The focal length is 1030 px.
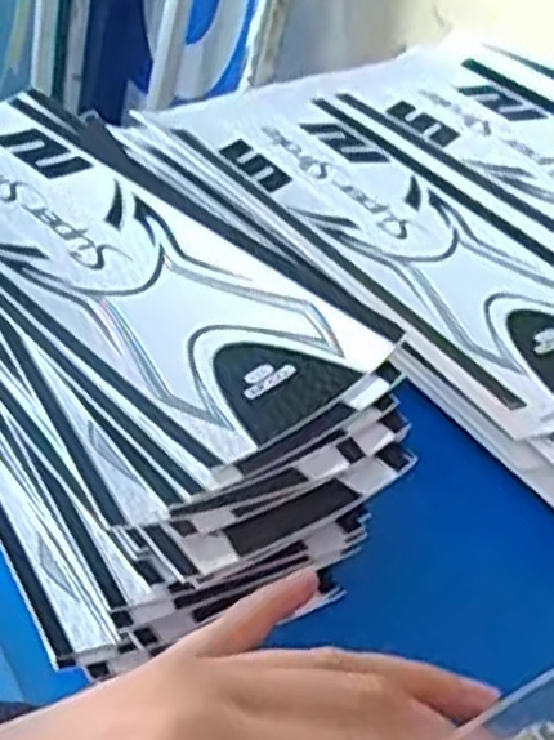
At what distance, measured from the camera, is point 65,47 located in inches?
82.62

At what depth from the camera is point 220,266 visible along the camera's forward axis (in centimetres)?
42.4

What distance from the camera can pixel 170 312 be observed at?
15.63 inches

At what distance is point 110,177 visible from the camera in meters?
0.472

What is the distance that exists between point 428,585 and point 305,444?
0.239 ft

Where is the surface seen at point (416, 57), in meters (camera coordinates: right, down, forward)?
(0.087, -0.197, 0.696)

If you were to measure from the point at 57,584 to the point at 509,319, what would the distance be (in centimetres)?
23.8

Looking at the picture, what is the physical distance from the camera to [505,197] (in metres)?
0.558

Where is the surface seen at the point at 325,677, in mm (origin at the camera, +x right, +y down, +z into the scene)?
(12, 77, 255)

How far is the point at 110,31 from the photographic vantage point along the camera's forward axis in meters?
2.135

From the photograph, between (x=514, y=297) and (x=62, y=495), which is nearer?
(x=62, y=495)

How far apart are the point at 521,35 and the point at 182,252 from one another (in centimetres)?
113.8

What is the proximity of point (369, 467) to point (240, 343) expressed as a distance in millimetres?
69

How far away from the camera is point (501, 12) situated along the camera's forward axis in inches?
56.73

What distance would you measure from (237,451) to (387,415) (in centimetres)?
5.5

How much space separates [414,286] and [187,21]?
1485 mm

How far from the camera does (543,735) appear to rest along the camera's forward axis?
22.0cm

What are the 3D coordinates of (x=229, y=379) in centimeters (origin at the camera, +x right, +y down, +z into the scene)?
(-1.7, 0.4, 36.8)

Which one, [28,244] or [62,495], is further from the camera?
[28,244]

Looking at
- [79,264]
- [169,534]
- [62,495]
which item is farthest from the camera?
[79,264]

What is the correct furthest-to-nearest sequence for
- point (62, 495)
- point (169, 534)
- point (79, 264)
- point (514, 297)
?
point (514, 297)
point (79, 264)
point (62, 495)
point (169, 534)

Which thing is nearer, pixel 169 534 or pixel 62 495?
pixel 169 534

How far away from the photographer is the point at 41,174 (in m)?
0.479
